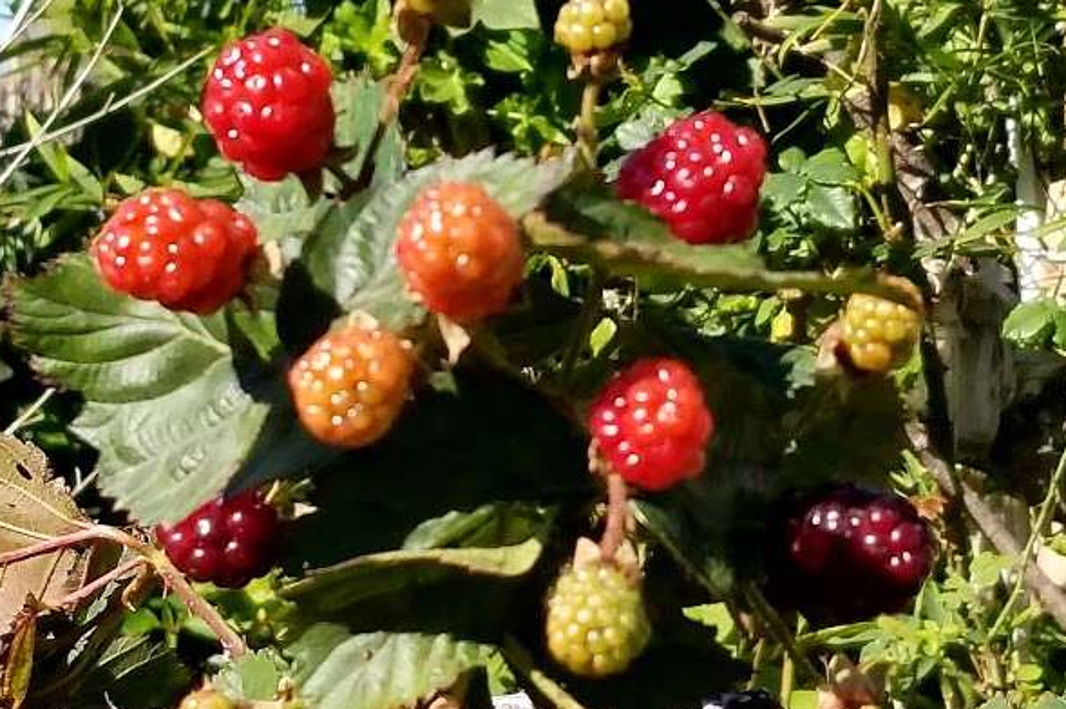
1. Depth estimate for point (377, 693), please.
0.361 metres
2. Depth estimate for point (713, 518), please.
0.388 metres
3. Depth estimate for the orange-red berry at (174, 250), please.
0.360 metres
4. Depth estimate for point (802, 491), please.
0.393 metres
